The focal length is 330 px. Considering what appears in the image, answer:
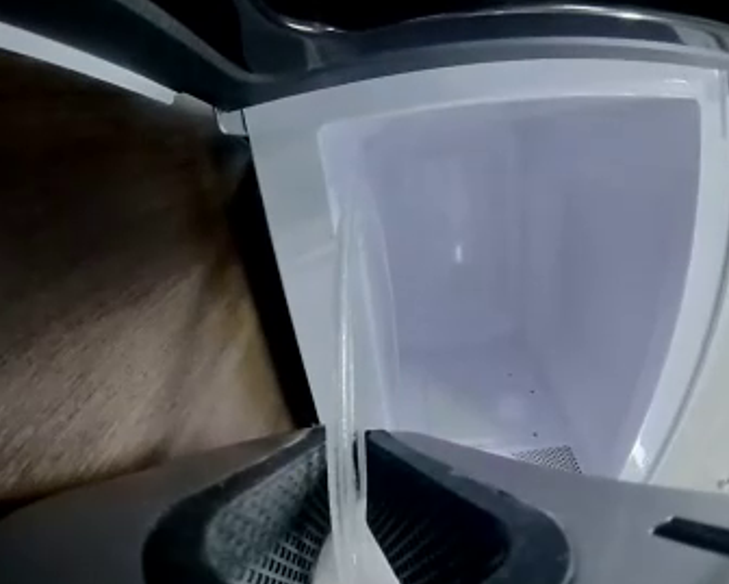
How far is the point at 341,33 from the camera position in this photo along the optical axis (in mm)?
69

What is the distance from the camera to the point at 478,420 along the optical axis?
1.045 ft

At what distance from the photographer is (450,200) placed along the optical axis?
385 millimetres

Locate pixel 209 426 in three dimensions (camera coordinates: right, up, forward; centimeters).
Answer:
(-6.0, -5.4, 11.7)

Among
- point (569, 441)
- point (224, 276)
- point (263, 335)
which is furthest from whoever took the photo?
point (569, 441)

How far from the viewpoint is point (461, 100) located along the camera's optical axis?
11.4 cm

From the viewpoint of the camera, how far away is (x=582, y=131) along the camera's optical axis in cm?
24.5

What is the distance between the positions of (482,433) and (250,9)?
348 mm

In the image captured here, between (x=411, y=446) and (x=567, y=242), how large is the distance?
0.298 meters

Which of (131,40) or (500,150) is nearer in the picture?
(131,40)

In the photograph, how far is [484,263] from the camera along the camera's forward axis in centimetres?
40.8

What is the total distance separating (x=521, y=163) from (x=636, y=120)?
0.172m

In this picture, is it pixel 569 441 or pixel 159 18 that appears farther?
pixel 569 441

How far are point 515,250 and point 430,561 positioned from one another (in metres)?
0.378

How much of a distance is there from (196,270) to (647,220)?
28.0cm

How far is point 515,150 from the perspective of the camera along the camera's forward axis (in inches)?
13.62

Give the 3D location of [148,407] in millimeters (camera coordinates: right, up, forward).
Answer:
(-65, -36, 87)

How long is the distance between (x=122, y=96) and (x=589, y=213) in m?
0.336

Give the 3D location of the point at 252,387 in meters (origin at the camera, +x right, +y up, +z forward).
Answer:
(-0.055, -0.048, 0.156)

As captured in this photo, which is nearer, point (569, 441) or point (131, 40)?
point (131, 40)

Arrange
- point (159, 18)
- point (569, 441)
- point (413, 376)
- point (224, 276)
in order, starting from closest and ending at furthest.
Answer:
1. point (159, 18)
2. point (224, 276)
3. point (569, 441)
4. point (413, 376)

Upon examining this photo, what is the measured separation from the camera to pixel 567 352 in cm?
31.7

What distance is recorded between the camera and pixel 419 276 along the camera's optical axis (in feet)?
1.396
